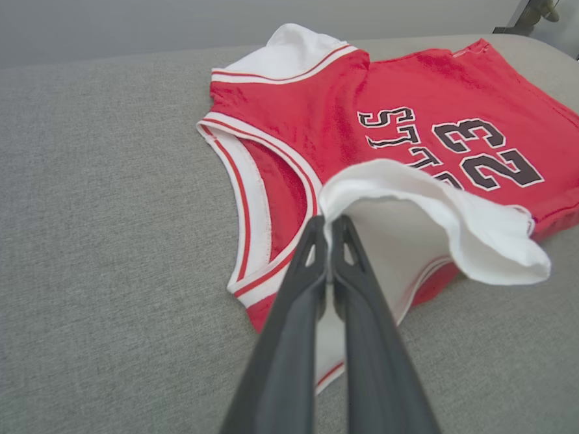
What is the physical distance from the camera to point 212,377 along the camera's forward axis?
176 millimetres

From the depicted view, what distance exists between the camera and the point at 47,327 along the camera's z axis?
0.18m

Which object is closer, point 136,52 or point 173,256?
point 173,256

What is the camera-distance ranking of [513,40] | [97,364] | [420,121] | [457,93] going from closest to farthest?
[97,364] → [420,121] → [457,93] → [513,40]

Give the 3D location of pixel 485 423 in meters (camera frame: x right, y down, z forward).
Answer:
(0.115, 0.123, 0.178)

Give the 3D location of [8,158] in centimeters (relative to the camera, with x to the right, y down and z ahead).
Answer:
(-21.0, -4.4, 24.5)

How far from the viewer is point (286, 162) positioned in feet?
0.83

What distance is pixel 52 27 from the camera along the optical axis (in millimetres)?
501

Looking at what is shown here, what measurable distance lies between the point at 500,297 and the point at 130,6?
0.64 meters

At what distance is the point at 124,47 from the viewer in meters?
0.55

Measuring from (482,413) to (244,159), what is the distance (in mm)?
235

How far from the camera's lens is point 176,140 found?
0.27m

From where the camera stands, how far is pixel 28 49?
0.52 meters

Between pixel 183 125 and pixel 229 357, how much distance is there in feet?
0.63

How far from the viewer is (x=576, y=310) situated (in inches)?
8.57

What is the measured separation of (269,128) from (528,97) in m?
0.33

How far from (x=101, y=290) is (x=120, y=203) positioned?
6.2cm

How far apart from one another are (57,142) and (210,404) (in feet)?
0.75

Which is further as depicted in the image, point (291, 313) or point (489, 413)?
point (489, 413)

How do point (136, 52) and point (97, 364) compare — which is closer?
point (97, 364)

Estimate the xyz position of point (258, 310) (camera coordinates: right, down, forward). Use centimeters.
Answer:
(-1.7, 5.3, 18.4)

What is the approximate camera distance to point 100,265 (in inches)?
7.98

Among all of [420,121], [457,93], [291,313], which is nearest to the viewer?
[291,313]
